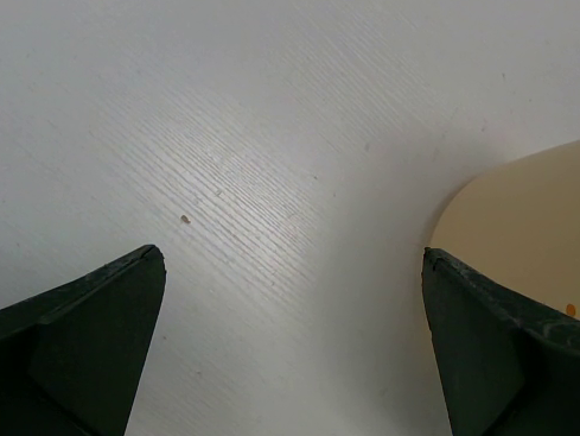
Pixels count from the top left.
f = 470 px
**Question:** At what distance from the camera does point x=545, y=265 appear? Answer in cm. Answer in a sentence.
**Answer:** The camera is separated from point x=545, y=265 by 24.4 cm.

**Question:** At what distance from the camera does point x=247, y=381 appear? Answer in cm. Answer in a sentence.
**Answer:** The camera is separated from point x=247, y=381 by 32.6 cm.

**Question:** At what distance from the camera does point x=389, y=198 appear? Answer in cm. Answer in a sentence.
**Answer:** The camera is separated from point x=389, y=198 by 37.2 cm.

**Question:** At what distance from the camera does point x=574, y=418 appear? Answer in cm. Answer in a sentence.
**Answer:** The camera is separated from point x=574, y=418 by 6.5 cm.

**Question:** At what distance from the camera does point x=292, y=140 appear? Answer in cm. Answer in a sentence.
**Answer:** The camera is separated from point x=292, y=140 by 34.9 cm.

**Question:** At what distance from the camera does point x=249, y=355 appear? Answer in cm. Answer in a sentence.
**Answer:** The camera is separated from point x=249, y=355 by 32.8 cm.

